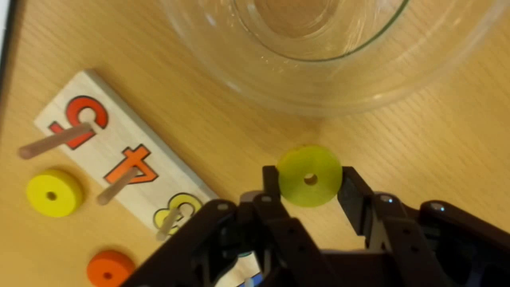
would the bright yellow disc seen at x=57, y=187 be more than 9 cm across No.
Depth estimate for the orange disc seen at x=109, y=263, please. I'd say 23.5 cm.
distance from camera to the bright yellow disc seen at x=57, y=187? The depth is 21.2 cm.
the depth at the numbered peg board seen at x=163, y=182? The numbered peg board seen at x=163, y=182 sits about 20.6 cm away.
